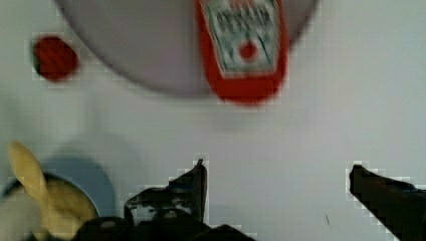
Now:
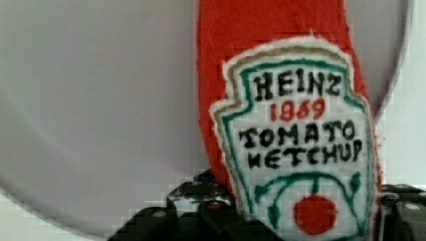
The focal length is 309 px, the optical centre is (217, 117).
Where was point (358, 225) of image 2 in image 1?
moved
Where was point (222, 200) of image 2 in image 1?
on the gripper
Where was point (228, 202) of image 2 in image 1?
on the gripper
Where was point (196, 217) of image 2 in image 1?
on the gripper
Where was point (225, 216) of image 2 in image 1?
on the gripper
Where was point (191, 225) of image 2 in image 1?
on the gripper
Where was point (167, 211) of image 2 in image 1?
on the gripper
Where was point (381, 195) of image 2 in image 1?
on the gripper
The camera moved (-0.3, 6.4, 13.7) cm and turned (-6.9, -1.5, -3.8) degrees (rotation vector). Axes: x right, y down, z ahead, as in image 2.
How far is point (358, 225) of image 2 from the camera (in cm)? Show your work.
Same point in image 1: it moved, so can't triangulate
Depth ≈ 10.9 cm
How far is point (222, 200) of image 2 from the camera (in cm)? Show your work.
Same point in image 1: it moves with the camera, so can't triangulate
Depth ≈ 11.1 cm
